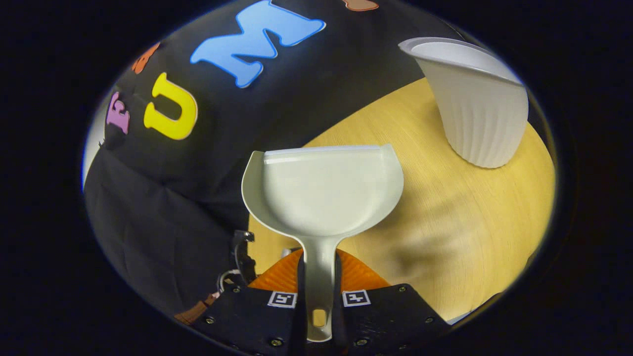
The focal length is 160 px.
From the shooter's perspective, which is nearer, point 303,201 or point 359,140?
point 303,201

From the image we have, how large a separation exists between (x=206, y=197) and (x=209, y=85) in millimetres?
577

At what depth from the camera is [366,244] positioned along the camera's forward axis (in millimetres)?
270

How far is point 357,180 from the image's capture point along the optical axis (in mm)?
165

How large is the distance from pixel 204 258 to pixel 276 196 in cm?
93.6

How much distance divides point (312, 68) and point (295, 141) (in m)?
0.31

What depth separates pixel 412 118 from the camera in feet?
1.03

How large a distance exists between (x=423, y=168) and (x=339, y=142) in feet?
0.88

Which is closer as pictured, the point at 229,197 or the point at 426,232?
the point at 426,232

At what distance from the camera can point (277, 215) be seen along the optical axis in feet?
0.52

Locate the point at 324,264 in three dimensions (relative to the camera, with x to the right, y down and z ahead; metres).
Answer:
(0.006, 0.074, 0.109)

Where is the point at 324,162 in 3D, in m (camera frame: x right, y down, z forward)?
(0.007, -0.024, 0.175)

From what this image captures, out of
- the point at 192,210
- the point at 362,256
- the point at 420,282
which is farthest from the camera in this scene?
the point at 192,210

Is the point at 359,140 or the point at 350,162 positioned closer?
the point at 350,162

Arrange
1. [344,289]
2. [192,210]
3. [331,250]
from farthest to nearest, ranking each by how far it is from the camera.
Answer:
1. [192,210]
2. [331,250]
3. [344,289]

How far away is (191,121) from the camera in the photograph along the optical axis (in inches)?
16.89

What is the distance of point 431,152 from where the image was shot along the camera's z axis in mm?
250

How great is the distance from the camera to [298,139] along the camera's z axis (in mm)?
557

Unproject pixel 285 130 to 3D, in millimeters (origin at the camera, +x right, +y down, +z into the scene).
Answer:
(-112, -205, 521)

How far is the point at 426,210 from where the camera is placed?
0.22 metres

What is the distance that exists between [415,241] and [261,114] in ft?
1.89

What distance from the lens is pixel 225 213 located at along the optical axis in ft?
2.34

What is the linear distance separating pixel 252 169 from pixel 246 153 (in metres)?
0.45
